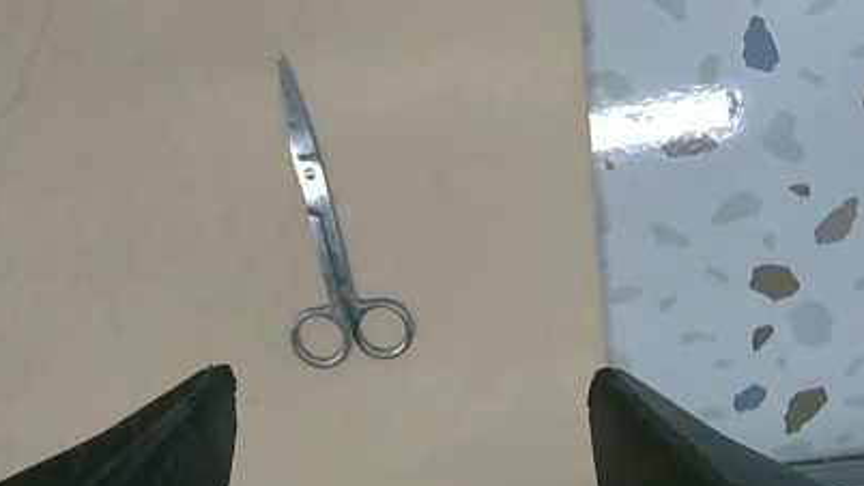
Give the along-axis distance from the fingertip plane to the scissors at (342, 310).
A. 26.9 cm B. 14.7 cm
B
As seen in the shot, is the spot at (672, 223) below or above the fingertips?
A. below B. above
B
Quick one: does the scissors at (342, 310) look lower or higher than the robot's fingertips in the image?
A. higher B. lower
A
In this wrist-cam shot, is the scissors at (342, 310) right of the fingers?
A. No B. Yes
A
